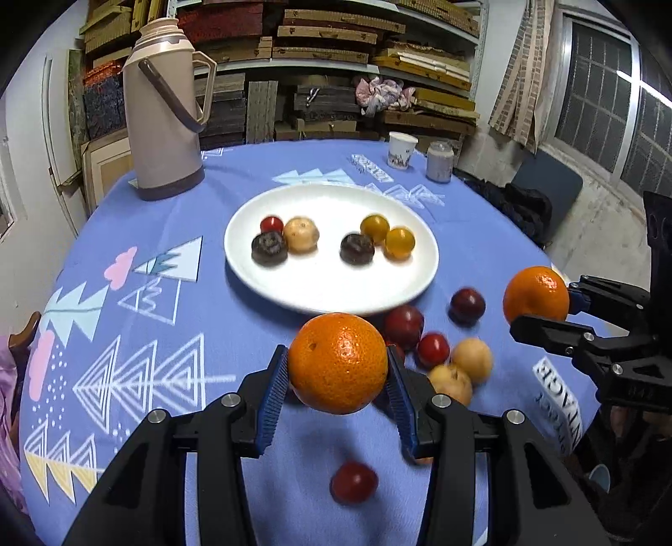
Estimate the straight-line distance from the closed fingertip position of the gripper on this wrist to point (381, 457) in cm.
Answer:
10.8

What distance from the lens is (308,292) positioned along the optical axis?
268mm

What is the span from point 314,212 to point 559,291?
0.334 m

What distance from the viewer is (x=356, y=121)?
1317 millimetres

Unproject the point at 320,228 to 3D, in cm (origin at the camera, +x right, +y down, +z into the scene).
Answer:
(-2.3, -8.0, 35.2)

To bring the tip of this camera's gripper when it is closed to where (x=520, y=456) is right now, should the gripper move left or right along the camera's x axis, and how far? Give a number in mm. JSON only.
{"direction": "right", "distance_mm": 52}

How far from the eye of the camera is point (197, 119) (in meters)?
0.385

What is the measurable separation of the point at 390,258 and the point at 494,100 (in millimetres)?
1800

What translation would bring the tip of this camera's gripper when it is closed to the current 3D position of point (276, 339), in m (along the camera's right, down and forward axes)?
(-0.056, 0.015, 0.102)

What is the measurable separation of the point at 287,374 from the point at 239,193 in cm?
40.5

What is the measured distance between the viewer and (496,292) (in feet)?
1.011

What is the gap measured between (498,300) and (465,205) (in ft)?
0.910

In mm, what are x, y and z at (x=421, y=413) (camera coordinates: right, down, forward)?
(27, 41, 74)

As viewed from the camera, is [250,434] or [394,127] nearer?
[250,434]

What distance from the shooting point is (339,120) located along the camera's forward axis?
4.240 ft

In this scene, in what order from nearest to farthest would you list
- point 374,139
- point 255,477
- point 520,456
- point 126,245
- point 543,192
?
1. point 520,456
2. point 255,477
3. point 126,245
4. point 543,192
5. point 374,139

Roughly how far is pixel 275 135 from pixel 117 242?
1269mm

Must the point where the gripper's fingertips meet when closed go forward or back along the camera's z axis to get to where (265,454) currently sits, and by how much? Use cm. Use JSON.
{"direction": "forward", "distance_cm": 2.7}

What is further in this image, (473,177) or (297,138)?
(473,177)

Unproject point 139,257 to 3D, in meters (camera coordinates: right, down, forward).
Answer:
(-0.282, -0.041, 0.289)

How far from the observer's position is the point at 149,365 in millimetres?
190

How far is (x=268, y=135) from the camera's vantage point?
50.13 inches

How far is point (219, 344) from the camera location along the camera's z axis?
0.220 m

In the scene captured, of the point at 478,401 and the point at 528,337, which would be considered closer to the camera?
the point at 528,337

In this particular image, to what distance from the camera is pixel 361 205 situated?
1.288ft

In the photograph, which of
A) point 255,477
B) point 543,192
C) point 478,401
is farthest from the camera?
point 543,192

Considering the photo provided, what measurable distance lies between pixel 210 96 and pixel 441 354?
58.5cm
